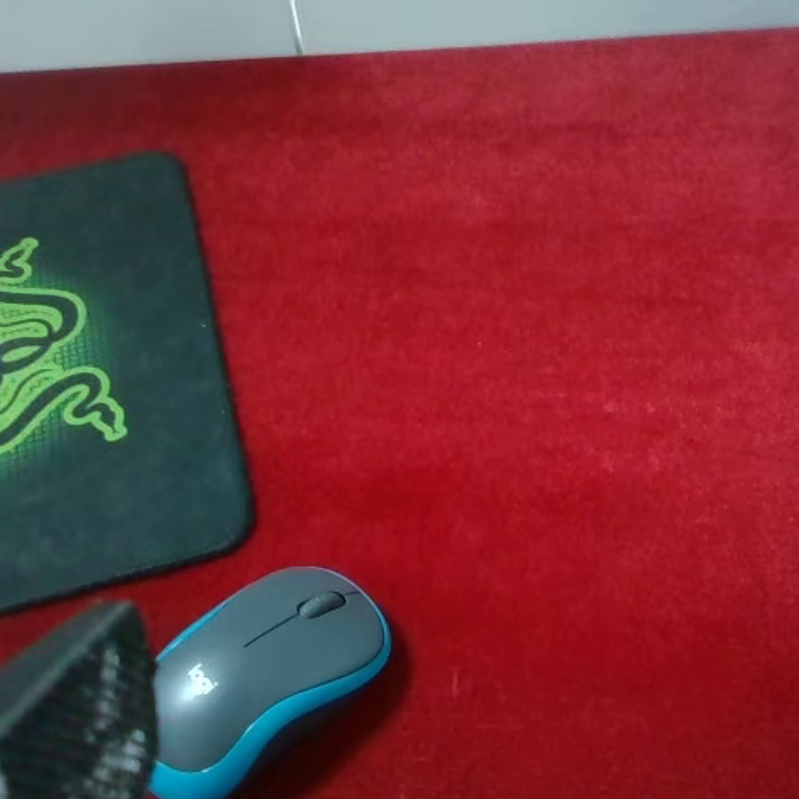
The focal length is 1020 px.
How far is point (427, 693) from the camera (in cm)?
37.7
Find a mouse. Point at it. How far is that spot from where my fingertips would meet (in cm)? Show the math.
Where the fingertips would meet: pixel (533, 660), depth ≈ 12.0 cm
Mouse: pixel (278, 656), depth ≈ 35.1 cm
Forward = object depth - fingertip depth = 35.1 - 12.0 = 23.1 cm
Right of the fingertips ≈ -8.2 cm
Down from the fingertips ≈ 5.6 cm
Straight-line distance = √(forward² + right² + down²) = √(23.1² + (-8.2)² + 5.6²) = 25.1 cm
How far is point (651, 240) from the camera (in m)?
0.53
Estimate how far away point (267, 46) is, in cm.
65.1
